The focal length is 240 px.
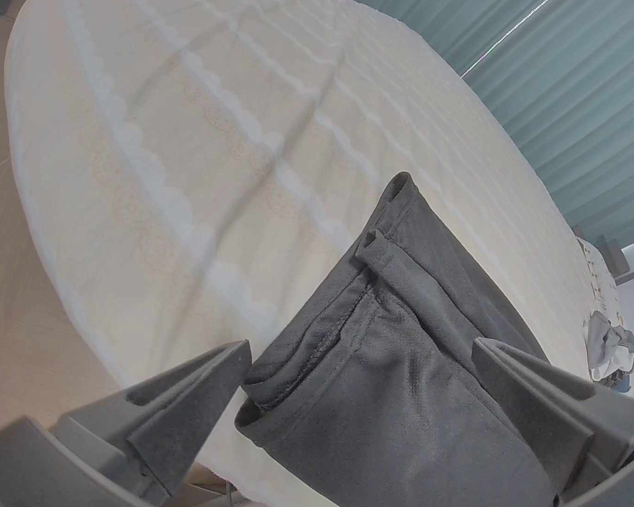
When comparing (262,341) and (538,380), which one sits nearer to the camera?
(538,380)

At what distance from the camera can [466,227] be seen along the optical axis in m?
0.25

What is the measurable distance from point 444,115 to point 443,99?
0.11 meters

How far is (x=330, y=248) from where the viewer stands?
158mm

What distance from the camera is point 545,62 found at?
0.71 m

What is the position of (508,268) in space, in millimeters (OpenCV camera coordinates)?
(260, 28, 270)

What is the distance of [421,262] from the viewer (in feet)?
0.57

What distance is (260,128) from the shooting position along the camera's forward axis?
0.16 m

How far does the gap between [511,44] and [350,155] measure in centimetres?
160.5

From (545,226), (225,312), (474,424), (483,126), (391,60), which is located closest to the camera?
(225,312)

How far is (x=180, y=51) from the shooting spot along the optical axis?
15.1cm

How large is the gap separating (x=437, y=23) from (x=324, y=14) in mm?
1335

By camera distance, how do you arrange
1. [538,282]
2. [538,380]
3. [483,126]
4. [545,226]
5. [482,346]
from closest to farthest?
1. [538,380]
2. [482,346]
3. [538,282]
4. [545,226]
5. [483,126]

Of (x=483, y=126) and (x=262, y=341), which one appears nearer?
(x=262, y=341)

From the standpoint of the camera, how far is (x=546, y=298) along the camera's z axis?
31.2cm

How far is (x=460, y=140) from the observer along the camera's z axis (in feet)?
1.23

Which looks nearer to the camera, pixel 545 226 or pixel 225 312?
pixel 225 312

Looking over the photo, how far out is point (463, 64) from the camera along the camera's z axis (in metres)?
1.03

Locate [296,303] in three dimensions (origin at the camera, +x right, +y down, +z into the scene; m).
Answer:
(-0.011, 0.028, 0.135)

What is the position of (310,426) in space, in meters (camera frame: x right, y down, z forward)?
(-0.006, 0.082, 0.104)

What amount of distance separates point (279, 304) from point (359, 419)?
0.07 meters

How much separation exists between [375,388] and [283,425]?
54mm

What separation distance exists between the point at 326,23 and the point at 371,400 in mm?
510
